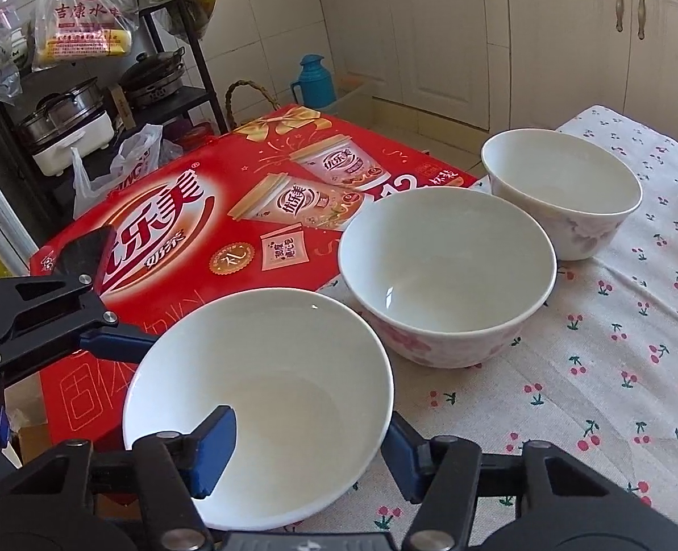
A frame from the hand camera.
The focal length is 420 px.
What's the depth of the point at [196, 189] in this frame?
About 45.4 cm
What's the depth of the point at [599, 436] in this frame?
About 17.3 cm
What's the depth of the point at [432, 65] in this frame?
About 135.7 cm
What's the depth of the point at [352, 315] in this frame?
About 16.1 cm
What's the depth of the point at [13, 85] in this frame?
About 70.2 cm
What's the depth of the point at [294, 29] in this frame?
About 152.4 cm
